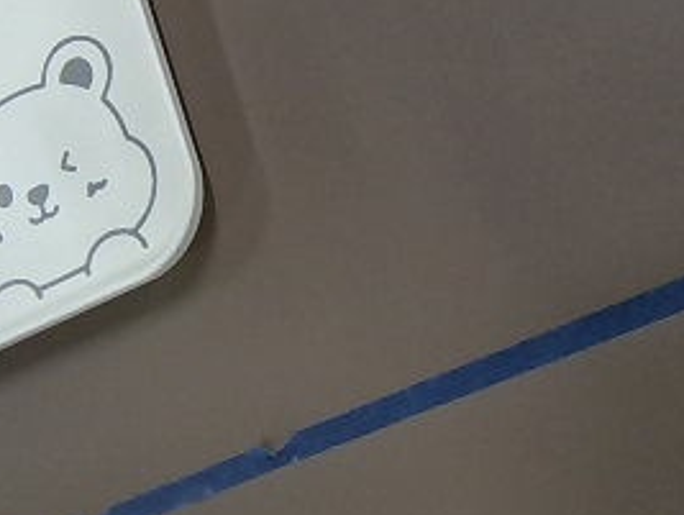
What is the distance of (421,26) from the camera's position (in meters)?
0.405

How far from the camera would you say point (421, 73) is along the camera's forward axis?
40.3 cm

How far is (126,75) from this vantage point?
454mm

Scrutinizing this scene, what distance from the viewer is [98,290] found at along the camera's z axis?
445 millimetres

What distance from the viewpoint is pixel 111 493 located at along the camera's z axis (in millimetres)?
447

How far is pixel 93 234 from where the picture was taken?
1.494ft

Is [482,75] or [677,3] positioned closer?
[677,3]

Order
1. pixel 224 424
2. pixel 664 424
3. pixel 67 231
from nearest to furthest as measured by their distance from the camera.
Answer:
1. pixel 664 424
2. pixel 224 424
3. pixel 67 231

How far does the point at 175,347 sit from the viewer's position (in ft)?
1.439

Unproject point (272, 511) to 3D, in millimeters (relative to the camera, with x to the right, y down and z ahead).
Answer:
(-24, 88, 418)

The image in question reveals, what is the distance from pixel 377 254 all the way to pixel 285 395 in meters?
0.060

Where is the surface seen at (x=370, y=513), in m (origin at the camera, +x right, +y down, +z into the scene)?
(0.010, 0.086, 0.402)

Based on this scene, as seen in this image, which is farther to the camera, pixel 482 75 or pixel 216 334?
pixel 216 334

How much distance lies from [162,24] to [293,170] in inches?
3.17

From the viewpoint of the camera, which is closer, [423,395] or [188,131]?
[423,395]

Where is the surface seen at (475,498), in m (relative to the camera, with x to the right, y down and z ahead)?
(0.043, 0.078, 0.386)

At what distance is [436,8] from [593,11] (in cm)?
5.5

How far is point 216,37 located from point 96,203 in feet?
0.256

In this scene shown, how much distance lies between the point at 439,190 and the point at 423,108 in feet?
0.095

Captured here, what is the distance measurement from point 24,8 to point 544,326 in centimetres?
24.5

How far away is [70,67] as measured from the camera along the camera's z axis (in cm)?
46.6

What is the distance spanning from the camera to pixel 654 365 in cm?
36.3

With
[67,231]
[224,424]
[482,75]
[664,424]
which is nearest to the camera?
[664,424]
